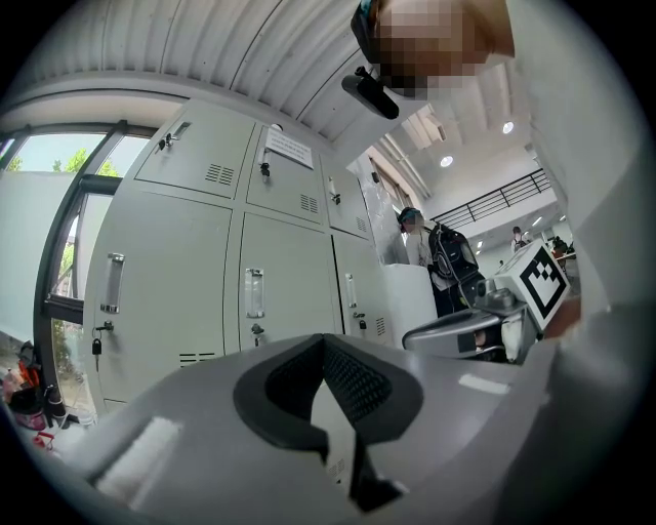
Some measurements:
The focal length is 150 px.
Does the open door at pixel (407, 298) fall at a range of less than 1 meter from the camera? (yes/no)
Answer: Yes
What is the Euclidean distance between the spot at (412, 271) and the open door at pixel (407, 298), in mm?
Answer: It's about 192 millimeters.
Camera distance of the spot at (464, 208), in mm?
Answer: It's about 4532 millimeters away.
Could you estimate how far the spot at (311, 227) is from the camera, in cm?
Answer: I'd say 48.8 centimeters.
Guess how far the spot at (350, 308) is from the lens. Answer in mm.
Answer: Maybe 485 millimeters.
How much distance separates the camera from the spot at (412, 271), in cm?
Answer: Roughly 79.3 centimeters from the viewpoint.
